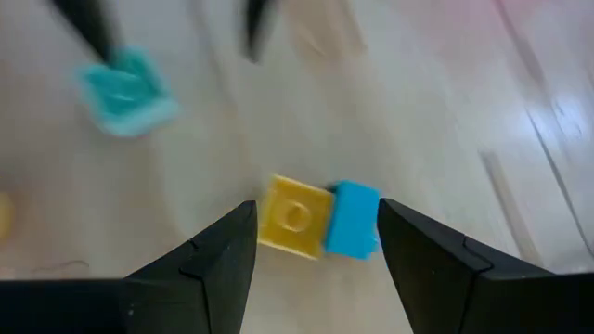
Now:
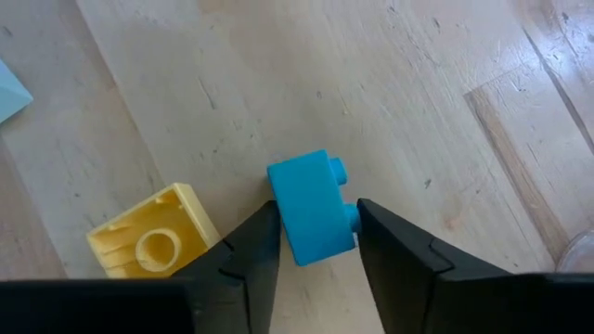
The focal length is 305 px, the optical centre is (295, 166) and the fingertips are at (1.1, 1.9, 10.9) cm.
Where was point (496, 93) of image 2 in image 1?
[504, 156]
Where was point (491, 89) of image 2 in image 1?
[500, 153]
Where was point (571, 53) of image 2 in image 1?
[559, 132]
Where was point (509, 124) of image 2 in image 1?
[512, 183]
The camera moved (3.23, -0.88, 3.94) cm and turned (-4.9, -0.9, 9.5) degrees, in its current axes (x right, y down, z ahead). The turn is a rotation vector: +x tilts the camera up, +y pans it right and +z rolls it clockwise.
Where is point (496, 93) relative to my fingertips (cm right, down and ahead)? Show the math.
In image 1: (504, 156)
Lens distortion: small, but the parallax is too slight for a reliable depth
Depth ≈ 13.6 cm
Right of the camera = (x − centre x) × depth ÷ focal length = (496 − 295) × 13.6 ÷ 305 = 9.0 cm
Down from the camera = (y − centre y) × depth ÷ focal length = (93 − 166) × 13.6 ÷ 305 = -3.3 cm
From the fingertips = (right, down, depth) − fingertips = (9.0, -3.3, 13.6) − (1.1, 1.9, 10.9) = (7.9, -5.2, 2.7) cm
Is that point where the fingertips would close? no
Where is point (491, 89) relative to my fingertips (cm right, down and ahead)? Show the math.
In image 1: (500, 153)
Lens distortion: small, but the parallax is too slight for a reliable depth
Depth ≈ 13.6 cm
Right of the camera ≈ 8.9 cm
Down from the camera ≈ -3.5 cm
From the fingertips = (right, down, depth) − fingertips = (8.9, -3.5, 13.6) − (1.1, 1.9, 10.9) = (7.8, -5.4, 2.7) cm
Is that point where the fingertips would close? no
